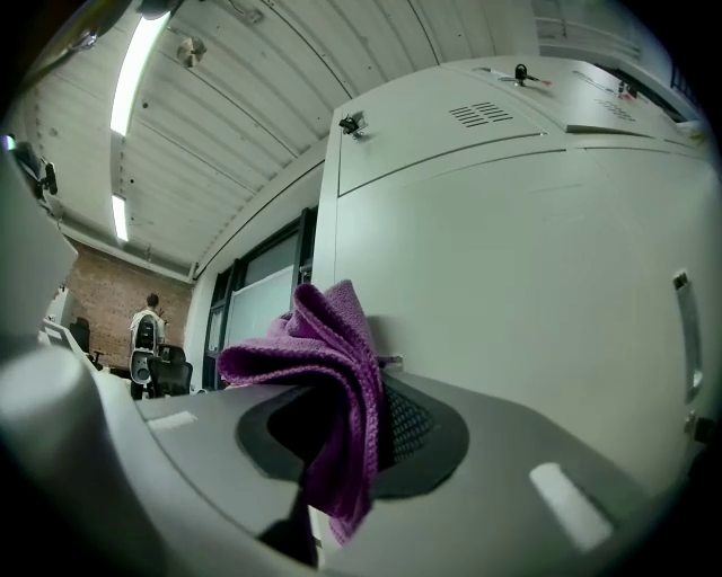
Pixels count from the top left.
So which is further, the spot at <511, 245> or the spot at <334, 229>?
The spot at <334, 229>
So which is further, the spot at <200, 295> or the spot at <424, 301>?
The spot at <200, 295>
So which is further, the spot at <231, 310> or the spot at <404, 248>?
The spot at <231, 310>
Please tell me the depth of the spot at <438, 212> as seen from the camera. Answer in m.
Approximately 0.129 m
Work out how far the spot at <511, 245> is from the spot at <334, 229>. Answer in m.
Approximately 0.164 m
Taking depth into account, what's the distance between the spot at <424, 301> and the spot at <231, 310>? Answer in m.
Approximately 2.684 m
What distance separates the spot at <438, 212> from the spot at <404, 248>? Answer in m.
Approximately 0.043 m
